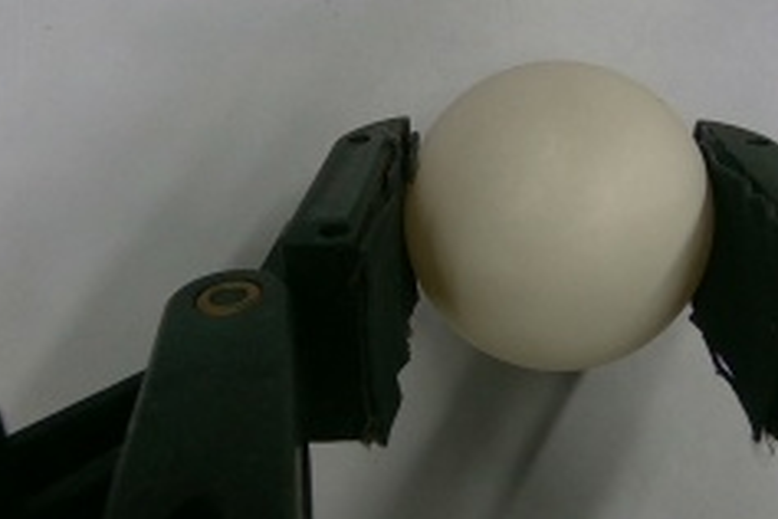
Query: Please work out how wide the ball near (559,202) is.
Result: Just about 34 mm.
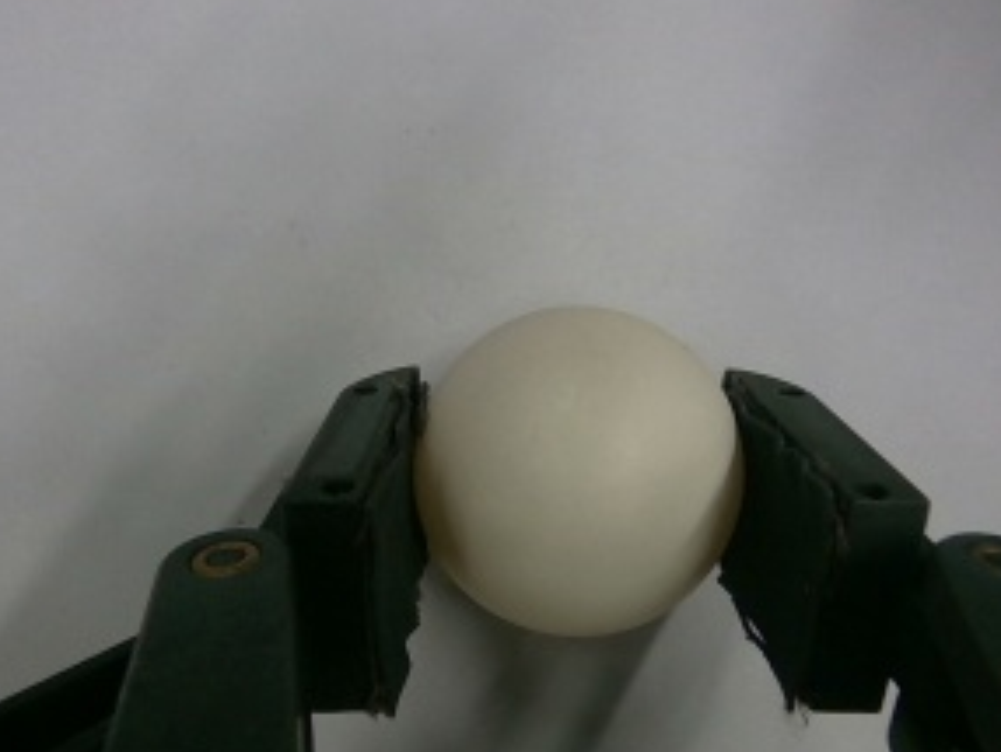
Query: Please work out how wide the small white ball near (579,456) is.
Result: Just about 33 mm.
